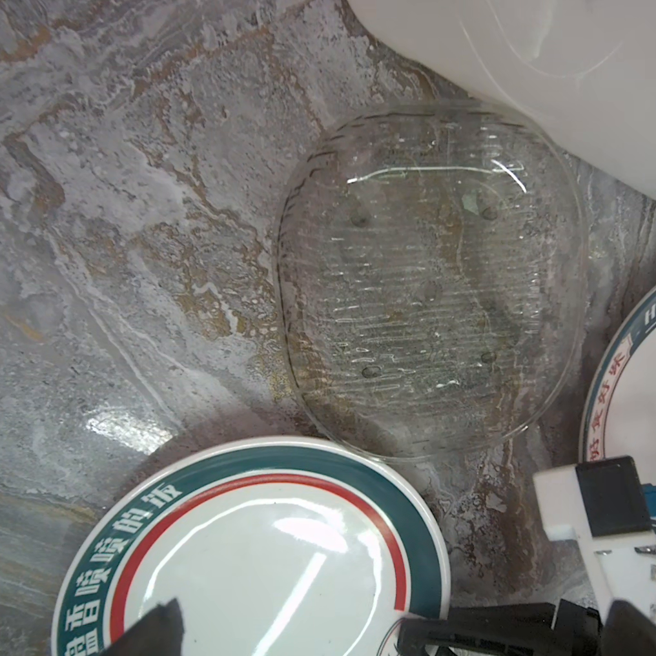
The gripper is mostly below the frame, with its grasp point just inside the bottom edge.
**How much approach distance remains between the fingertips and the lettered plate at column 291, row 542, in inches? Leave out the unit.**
4.0

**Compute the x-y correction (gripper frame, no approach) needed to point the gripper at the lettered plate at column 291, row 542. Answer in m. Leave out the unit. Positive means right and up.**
-0.049, -0.081

